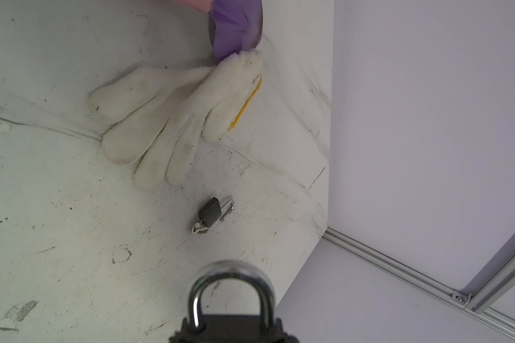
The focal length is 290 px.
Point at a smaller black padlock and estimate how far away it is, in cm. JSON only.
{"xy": [213, 211], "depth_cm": 36.6}
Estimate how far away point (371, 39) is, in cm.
45.2
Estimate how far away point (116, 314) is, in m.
0.31
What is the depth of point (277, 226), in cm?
56.8
